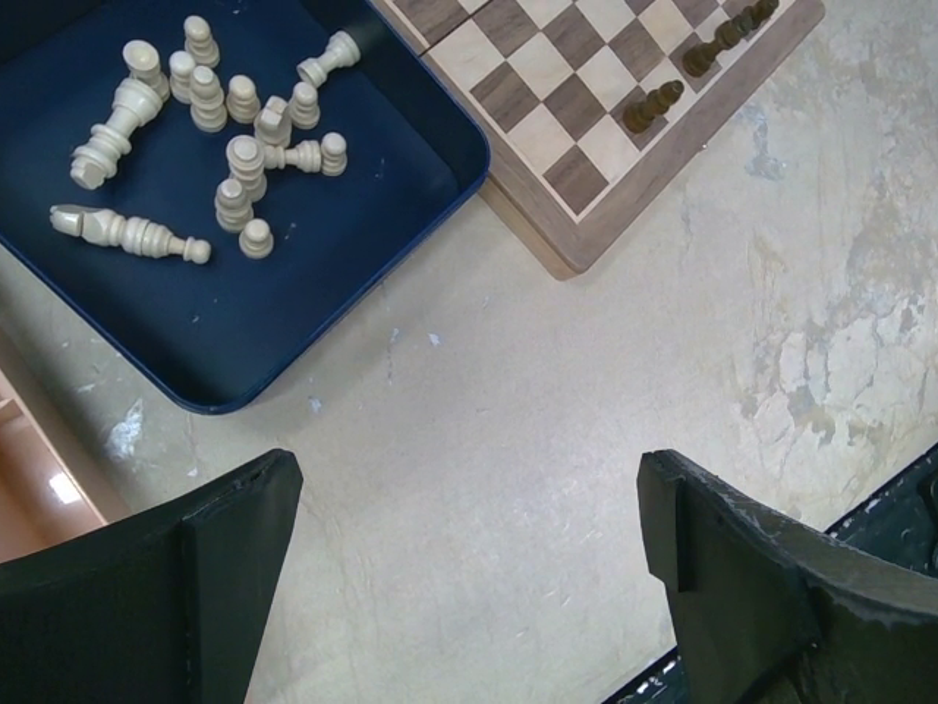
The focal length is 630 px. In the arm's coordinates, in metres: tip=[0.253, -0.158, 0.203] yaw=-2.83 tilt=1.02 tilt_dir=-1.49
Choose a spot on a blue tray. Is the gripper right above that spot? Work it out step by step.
Blue tray: pixel (0, 69)
Where the gripper would land: (364, 456)
Error right in the image: about -0.169 m
Error up in the image: about 0.172 m
Image right, in the arm's axes = (cos(yaw), sin(yaw)) = (cos(-2.83), sin(-2.83)) = (-0.952, -0.307)
Image up, in the arm's axes = (-sin(yaw), cos(yaw)) = (0.307, -0.952)
Move = error right * image right + error up * image up = -0.169 * (-0.952, -0.307) + 0.172 * (0.307, -0.952) = (0.214, -0.112) m
New position = tip + move = (0.253, -0.158) + (0.214, -0.112) = (0.467, -0.270) m
Distance to move = sqrt(0.214^2 + (-0.112)^2) = 0.242 m
Lined up (within 0.02 m)? 0.242 >= 0.02, so no
